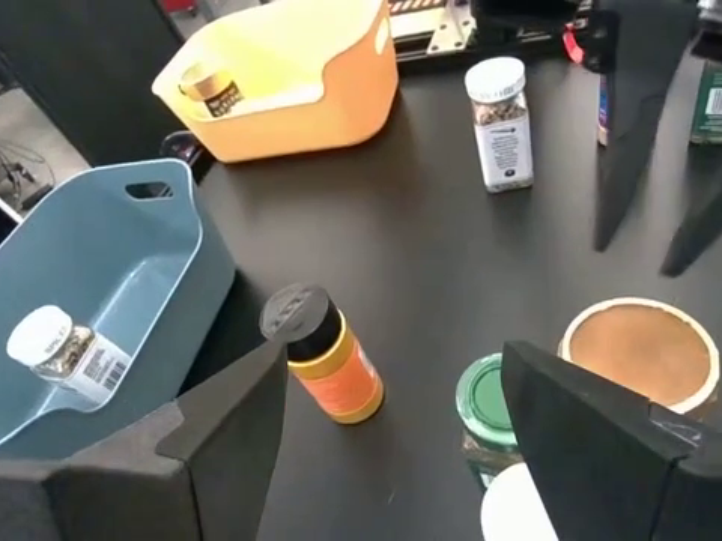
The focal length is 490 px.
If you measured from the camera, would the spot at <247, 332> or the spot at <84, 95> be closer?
The spot at <247, 332>
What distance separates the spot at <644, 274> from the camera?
35.4cm
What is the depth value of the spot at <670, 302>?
33.4cm
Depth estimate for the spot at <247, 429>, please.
7.7cm
